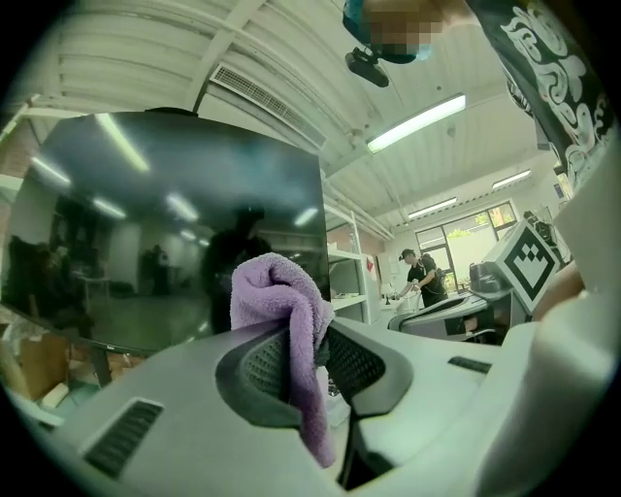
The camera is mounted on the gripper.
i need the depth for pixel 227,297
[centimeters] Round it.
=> 33 cm
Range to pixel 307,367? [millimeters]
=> 85 mm
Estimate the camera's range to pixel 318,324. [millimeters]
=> 97 mm
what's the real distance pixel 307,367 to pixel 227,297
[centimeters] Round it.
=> 32 cm
